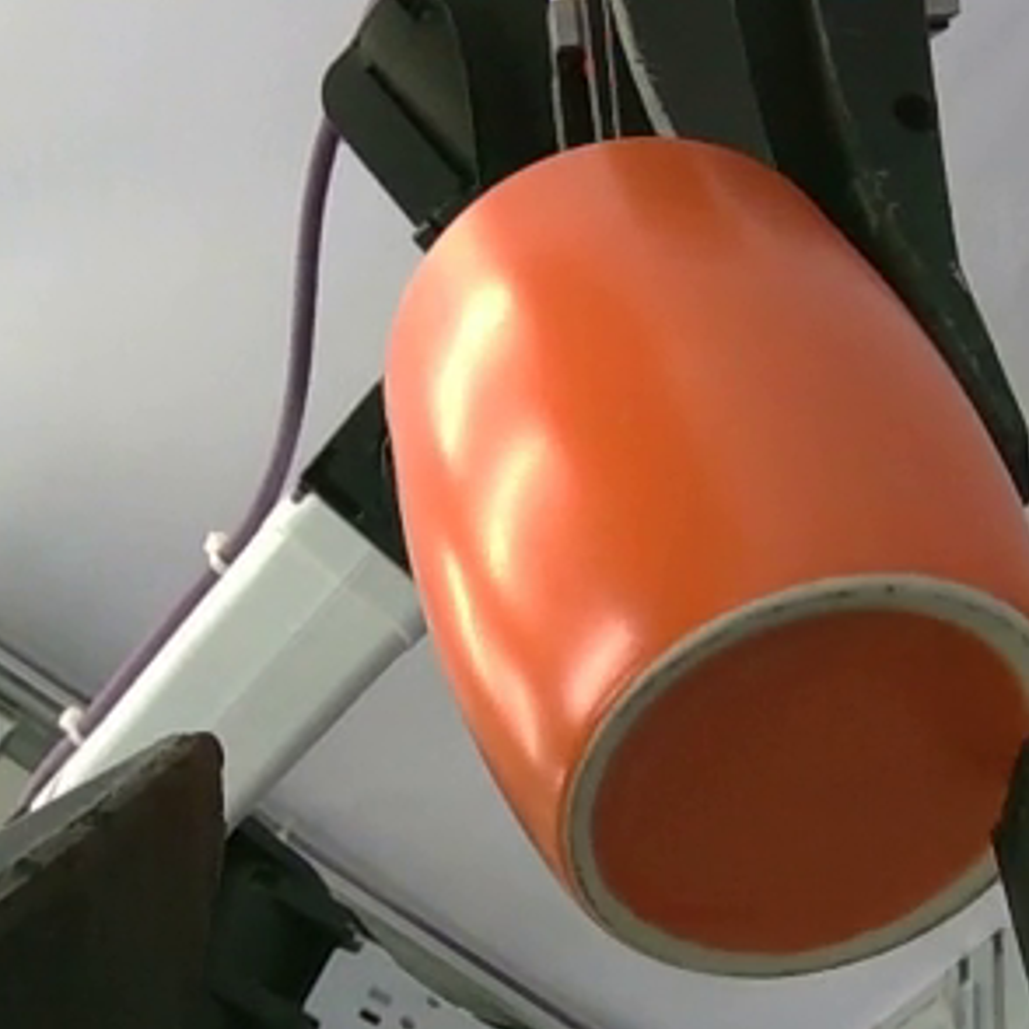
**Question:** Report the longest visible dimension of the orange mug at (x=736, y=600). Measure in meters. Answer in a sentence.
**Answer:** Measured end to end, the orange mug at (x=736, y=600) is approximately 0.114 m.

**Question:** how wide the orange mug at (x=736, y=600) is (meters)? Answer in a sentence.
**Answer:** A grasp on the orange mug at (x=736, y=600) requires a jaw opening of about 0.066 m.

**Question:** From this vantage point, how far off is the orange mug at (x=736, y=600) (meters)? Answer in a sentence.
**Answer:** The depth of the orange mug at (x=736, y=600) is 0.129 m.

